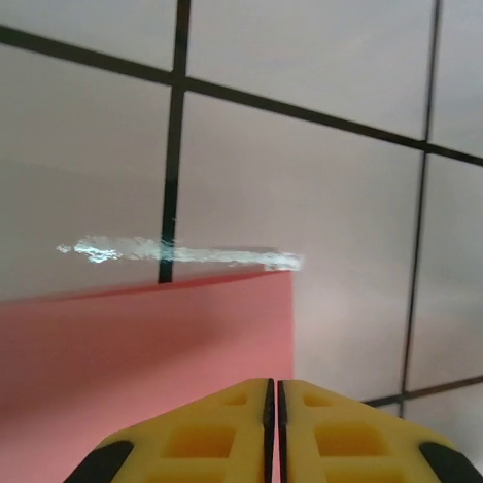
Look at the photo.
### Turning the image 90 degrees clockwise, in which half would the pink paper located at (47,375) land, top or bottom?
[A] bottom
[B] top
B

### If someone looks at a mirrored copy of this photo, which side, right or left, should they search for the faint white scuff located at (100,249)?
[A] right
[B] left
A

### Suppose someone pokes the pink paper located at (47,375) so it slides left in the picture; does it go toward the centre or away from the centre of the frame?
[A] away from the centre
[B] toward the centre
A

